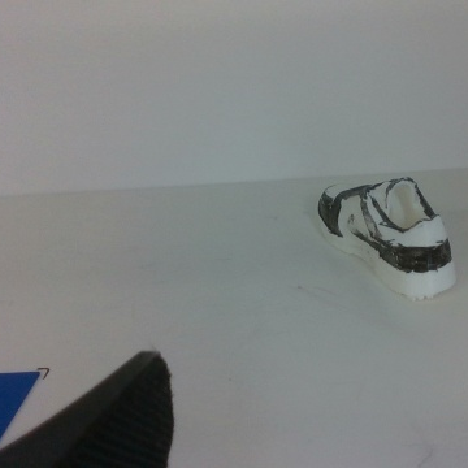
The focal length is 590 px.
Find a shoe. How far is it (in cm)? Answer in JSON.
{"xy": [384, 226], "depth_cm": 43.0}
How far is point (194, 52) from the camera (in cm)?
58.8
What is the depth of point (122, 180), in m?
0.650
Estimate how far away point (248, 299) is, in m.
0.451
